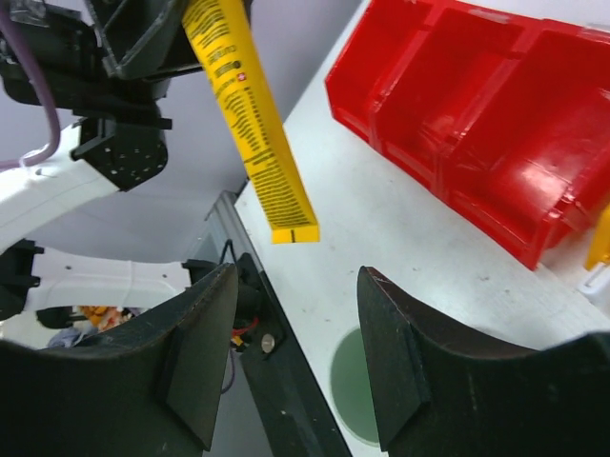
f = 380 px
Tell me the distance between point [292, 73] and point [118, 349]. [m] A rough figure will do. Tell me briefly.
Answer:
Straight line: 0.73 meters.
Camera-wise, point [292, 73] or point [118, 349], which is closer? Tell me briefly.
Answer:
Point [118, 349].
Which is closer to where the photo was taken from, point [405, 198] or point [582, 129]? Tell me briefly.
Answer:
Going with point [582, 129].
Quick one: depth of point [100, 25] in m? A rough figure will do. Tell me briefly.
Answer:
Around 0.20 meters.
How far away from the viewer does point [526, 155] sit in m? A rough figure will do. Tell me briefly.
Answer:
Approximately 0.38 meters.
